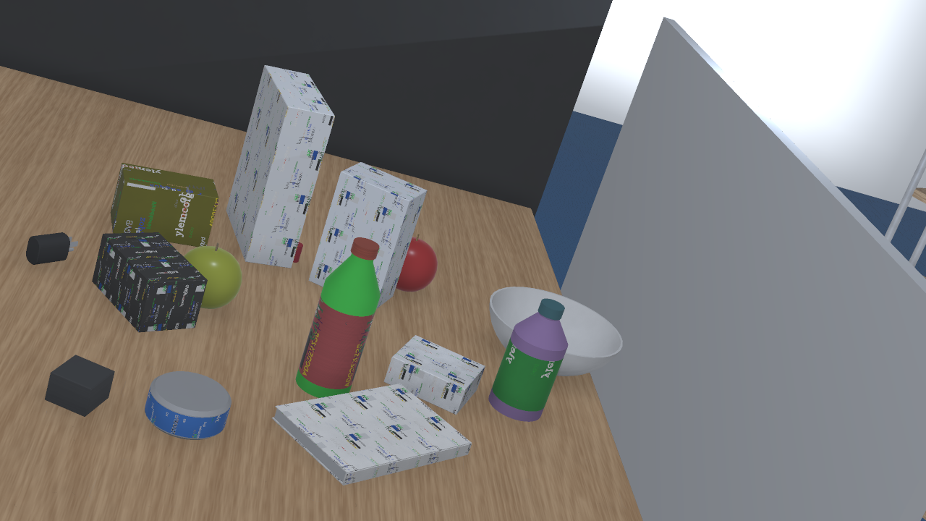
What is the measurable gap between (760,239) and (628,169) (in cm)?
61.4

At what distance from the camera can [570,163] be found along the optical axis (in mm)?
5494

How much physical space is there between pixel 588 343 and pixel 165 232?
1.954 ft

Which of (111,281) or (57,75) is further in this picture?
(57,75)

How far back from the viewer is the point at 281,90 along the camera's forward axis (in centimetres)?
174.5

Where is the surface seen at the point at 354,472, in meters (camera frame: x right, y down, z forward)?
(-0.112, 0.219, 1.361)

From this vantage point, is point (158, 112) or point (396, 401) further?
point (158, 112)

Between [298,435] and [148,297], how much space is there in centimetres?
24.9

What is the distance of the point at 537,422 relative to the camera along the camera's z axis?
5.313 feet

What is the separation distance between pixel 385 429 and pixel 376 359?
191 millimetres

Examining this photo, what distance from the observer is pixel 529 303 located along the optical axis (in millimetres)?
1846

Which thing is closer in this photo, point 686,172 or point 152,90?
point 686,172

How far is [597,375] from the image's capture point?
6.950ft

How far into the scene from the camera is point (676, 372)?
1.79 metres

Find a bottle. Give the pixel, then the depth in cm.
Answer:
(341, 324), 147.1 cm

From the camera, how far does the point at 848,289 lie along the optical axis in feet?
4.56

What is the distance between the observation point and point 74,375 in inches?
52.13

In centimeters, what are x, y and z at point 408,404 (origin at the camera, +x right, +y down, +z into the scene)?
(-6.3, 16.7, 152.5)
